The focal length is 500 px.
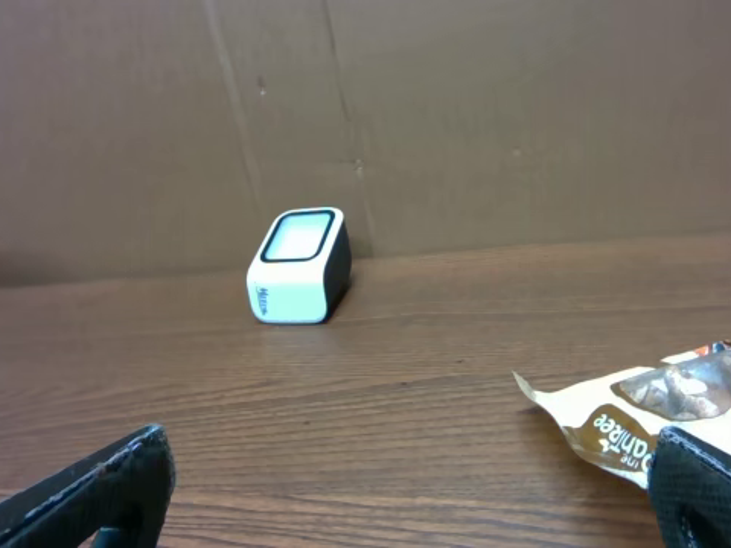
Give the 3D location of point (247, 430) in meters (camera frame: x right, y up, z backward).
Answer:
(-0.092, -0.123, -0.397)

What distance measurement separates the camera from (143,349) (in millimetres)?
552

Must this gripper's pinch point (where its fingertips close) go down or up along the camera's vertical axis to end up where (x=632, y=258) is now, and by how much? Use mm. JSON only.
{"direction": "up", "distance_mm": 52}

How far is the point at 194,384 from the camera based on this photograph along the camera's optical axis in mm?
470

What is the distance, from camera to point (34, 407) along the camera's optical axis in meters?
0.491

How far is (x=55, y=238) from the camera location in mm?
786

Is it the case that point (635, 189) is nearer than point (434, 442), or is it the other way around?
point (434, 442)

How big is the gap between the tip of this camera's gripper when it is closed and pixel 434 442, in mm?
265

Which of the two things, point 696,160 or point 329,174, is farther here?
point 329,174

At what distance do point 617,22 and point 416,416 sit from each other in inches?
17.26

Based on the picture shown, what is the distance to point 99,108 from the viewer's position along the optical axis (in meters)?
0.672

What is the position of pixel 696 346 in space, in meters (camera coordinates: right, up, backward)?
(0.265, -0.058, -0.372)

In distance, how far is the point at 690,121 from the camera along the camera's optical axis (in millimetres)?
498

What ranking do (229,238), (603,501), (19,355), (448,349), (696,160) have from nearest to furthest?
(603,501)
(448,349)
(696,160)
(19,355)
(229,238)

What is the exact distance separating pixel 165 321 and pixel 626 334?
0.501 meters

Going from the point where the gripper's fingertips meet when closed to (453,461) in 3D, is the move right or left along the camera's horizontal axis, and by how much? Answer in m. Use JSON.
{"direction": "right", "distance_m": 0.050}

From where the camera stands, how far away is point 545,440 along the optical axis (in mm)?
323

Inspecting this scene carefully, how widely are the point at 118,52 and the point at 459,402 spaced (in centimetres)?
58.8

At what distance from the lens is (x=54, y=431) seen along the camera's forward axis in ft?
1.470

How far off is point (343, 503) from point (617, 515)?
0.162m

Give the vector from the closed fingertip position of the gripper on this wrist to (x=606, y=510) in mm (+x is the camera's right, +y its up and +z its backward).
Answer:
(129, -100, -173)

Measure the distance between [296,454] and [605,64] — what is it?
0.484 meters

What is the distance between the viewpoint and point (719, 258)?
482 millimetres

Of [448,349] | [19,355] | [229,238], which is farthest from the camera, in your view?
[229,238]

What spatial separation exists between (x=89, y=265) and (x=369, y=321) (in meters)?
0.516

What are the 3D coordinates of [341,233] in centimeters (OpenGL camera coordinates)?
(-2.5, 4.5, -55.4)
